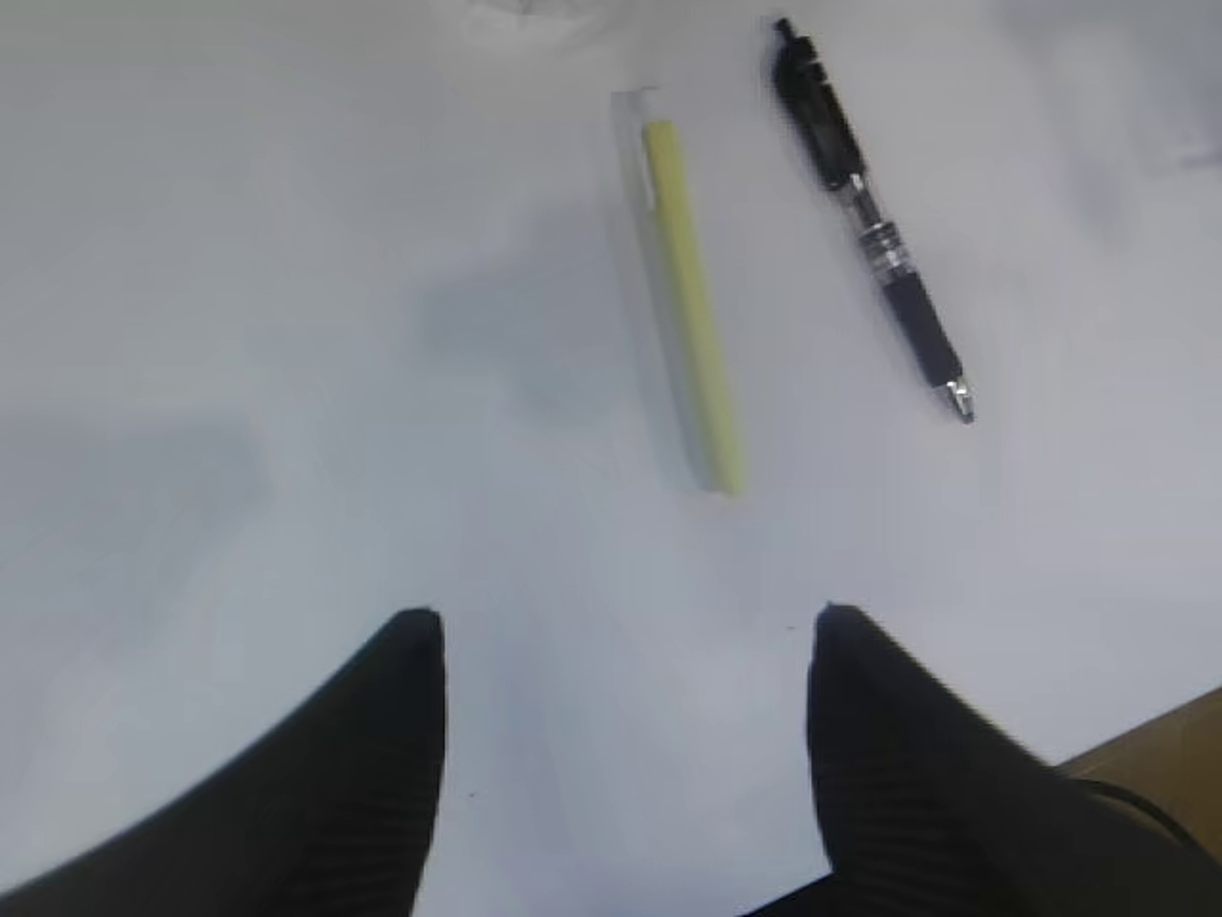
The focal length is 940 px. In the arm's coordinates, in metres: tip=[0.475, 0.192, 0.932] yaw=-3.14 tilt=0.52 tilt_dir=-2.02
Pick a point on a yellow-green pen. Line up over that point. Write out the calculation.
Yellow-green pen: pixel (663, 151)
Where the gripper would land: (490, 583)
Offset right in the image ≈ 0.050 m
Offset up in the image ≈ 0.132 m
Image right, in the arm's axes = (cos(yaw), sin(yaw)) = (cos(-3.14), sin(-3.14)) = (-1.000, -0.002)
Image up, in the arm's axes = (-sin(yaw), cos(yaw)) = (0.002, -1.000)
Move = offset right × image right + offset up × image up = 0.050 × (-1.000, -0.002) + 0.132 × (0.002, -1.000) = (-0.050, -0.132) m
Goal = tip + move = (0.475, 0.192) + (-0.050, -0.132) = (0.425, 0.060) m
Distance to move = √((-0.050)² + (-0.132)²) = 0.141 m
Lined up already (within 0.02 m)? 0.141 ≥ 0.02, so no
